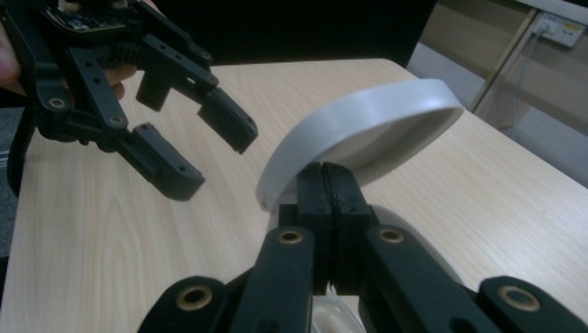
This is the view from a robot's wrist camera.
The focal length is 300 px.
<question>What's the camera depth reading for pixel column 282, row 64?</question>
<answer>51 cm</answer>
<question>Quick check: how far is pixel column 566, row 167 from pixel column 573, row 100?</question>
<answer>56 cm</answer>
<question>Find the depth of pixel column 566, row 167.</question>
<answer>162 cm</answer>
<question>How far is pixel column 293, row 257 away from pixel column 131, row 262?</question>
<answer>20 cm</answer>
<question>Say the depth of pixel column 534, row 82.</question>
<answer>134 cm</answer>
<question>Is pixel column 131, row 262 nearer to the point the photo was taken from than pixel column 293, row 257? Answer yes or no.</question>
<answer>no</answer>
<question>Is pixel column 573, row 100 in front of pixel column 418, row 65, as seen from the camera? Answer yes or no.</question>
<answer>yes</answer>
